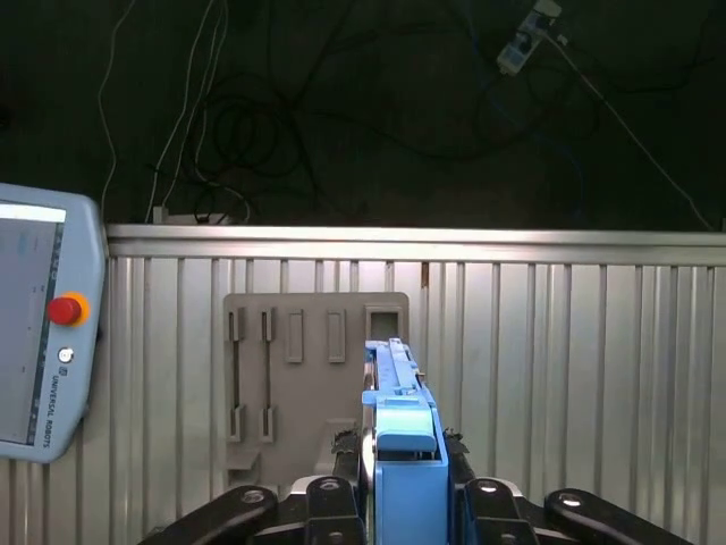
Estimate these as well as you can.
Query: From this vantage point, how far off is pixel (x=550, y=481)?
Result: 502 mm
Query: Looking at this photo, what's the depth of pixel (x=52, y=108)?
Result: 1382 mm
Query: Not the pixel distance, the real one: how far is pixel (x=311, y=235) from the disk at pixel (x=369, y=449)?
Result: 388 mm
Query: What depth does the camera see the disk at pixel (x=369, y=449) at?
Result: 138 mm
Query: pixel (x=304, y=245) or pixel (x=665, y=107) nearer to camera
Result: Pixel (x=304, y=245)
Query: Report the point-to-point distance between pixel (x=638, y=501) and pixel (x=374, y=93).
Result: 1178 mm
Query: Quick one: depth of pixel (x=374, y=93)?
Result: 1323 mm
